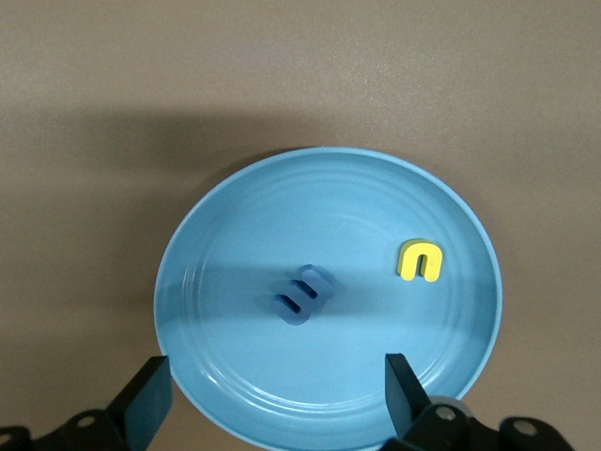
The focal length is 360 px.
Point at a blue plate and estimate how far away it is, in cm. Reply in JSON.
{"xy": [285, 385], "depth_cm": 24.0}
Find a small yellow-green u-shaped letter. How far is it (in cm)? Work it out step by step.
Pixel: (418, 248)
Opposite edges: (399, 259), (441, 261)
Size in pixels = sqrt((441 - 399)^2 + (261 - 259)^2) = 42 px
True size ≈ 2.5 cm
Depth = focal length * true size / size in pixels = 360 * 2.5 / 42 = 21.4 cm
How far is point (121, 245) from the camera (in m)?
0.22
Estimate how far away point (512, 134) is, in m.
0.20
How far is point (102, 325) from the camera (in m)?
0.23
